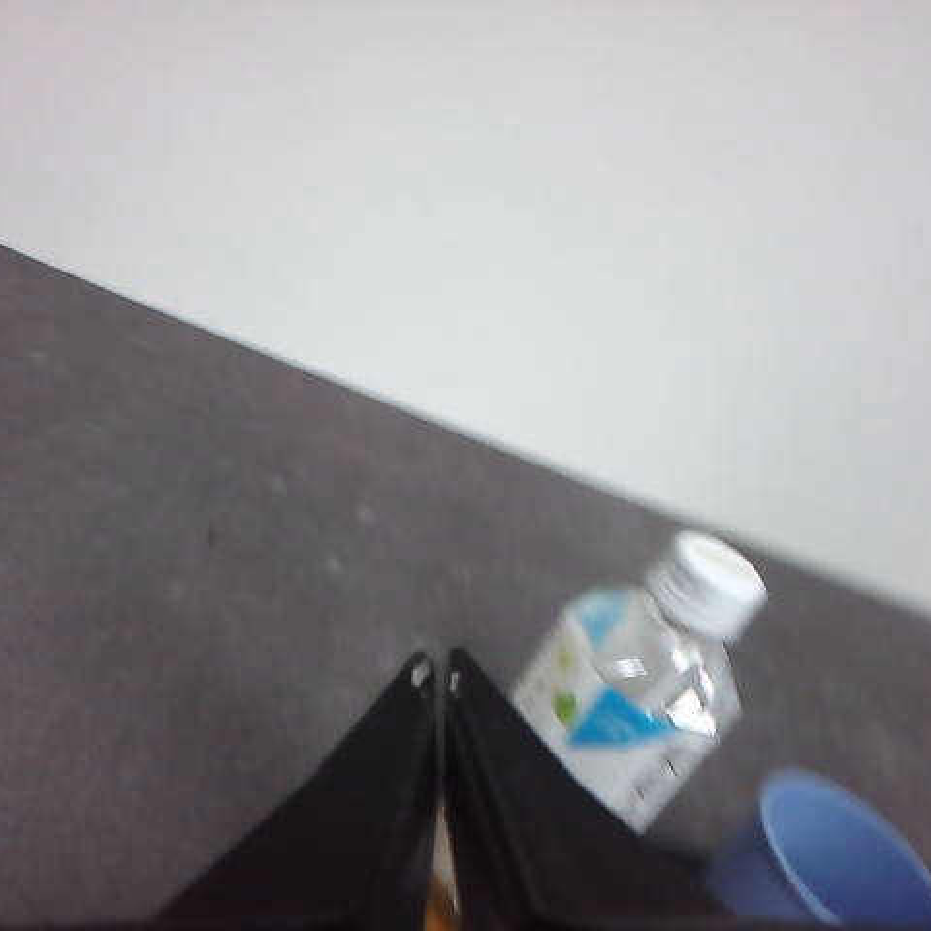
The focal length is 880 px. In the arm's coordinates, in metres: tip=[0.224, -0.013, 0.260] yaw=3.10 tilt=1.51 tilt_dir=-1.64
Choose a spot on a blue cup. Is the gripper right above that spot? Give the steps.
Blue cup: at (825, 854)
Where the gripper would land: below the image
Gap right in the image ≈ 0.238 m
Gap up in the image ≈ 0.173 m
Image right, in the arm's axes = (cos(yaw), sin(yaw)) = (cos(3.10), sin(3.10)) = (-0.999, 0.042)
Image up, in the arm's axes = (-sin(yaw), cos(yaw)) = (-0.042, -0.999)
Move = gap right * image right + gap up * image up = 0.238 * (-0.999, 0.042) + 0.173 * (-0.042, -0.999) = (-0.245, -0.163) m
Goal = tip + move = (0.224, -0.013) + (-0.245, -0.163) = (-0.021, -0.176) m
Length of the move = sqrt((-0.245)^2 + (-0.163)^2) = 0.294 m
Lined up (within 0.02 m)? 0.294 >= 0.02, so no
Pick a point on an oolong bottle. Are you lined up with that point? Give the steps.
Oolong bottle: at (641, 683)
Where the gripper would land: below the image
Gap right in the image ≈ 0.092 m
Gap up in the image ≈ 0.117 m
Image right, in the arm's axes = (cos(yaw), sin(yaw)) = (cos(3.10), sin(3.10)) = (-0.999, 0.042)
Image up, in the arm's axes = (-sin(yaw), cos(yaw)) = (-0.042, -0.999)
Move = gap right * image right + gap up * image up = 0.092 * (-0.999, 0.042) + 0.117 * (-0.042, -0.999) = (-0.097, -0.113) m
Goal = tip + move = (0.224, -0.013) + (-0.097, -0.113) = (0.127, -0.126) m
Length of the move = sqrt((-0.097)^2 + (-0.113)^2) = 0.149 m
Lined up (within 0.02 m)? 0.149 >= 0.02, so no
